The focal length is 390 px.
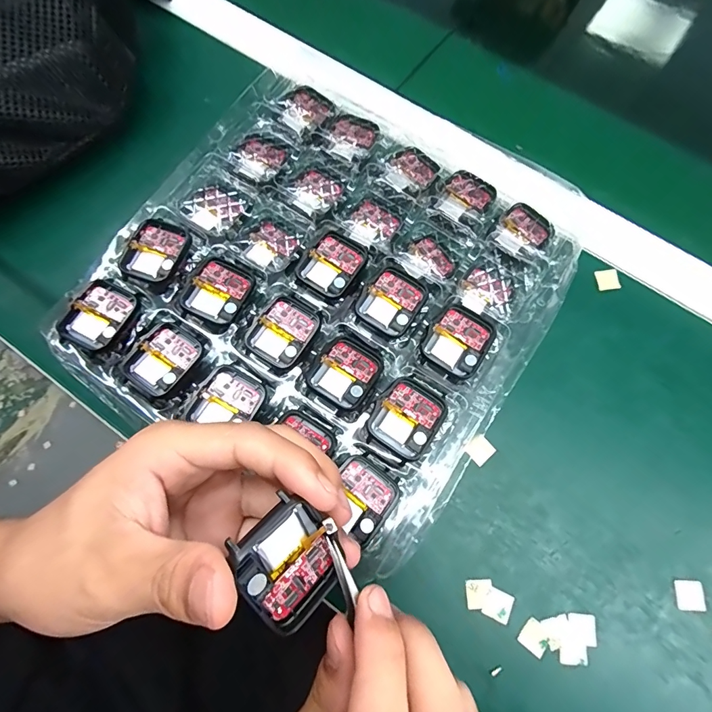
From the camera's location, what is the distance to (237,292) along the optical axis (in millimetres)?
260

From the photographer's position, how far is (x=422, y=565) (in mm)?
236

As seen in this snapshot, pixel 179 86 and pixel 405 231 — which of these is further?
pixel 179 86

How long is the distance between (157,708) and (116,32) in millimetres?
500

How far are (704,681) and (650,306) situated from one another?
226mm

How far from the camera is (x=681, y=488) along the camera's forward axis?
0.25 metres

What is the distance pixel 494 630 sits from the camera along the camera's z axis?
228 mm

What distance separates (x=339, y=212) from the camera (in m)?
0.28

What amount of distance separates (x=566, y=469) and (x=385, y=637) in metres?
0.17

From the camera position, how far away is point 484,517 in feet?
0.80

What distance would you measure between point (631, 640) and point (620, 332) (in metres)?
0.19

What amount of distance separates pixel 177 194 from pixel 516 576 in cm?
33.7

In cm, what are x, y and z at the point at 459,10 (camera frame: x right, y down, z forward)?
(24.0, -80.3, 91.5)

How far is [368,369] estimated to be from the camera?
24.7 cm

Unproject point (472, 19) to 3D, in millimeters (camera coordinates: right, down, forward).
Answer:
(271, -785, 918)

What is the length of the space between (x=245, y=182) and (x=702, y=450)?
35.9cm

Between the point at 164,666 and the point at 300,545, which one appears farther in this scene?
the point at 164,666

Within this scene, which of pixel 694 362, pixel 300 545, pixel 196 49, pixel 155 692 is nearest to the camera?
pixel 300 545

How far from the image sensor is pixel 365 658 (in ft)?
0.44

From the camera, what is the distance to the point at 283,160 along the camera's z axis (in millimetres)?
296

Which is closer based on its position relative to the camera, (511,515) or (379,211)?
(511,515)

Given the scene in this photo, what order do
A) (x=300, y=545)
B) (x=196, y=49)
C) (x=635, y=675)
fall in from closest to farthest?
(x=300, y=545) → (x=635, y=675) → (x=196, y=49)

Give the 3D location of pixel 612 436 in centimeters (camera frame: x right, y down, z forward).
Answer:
(16.6, 5.2, 25.5)
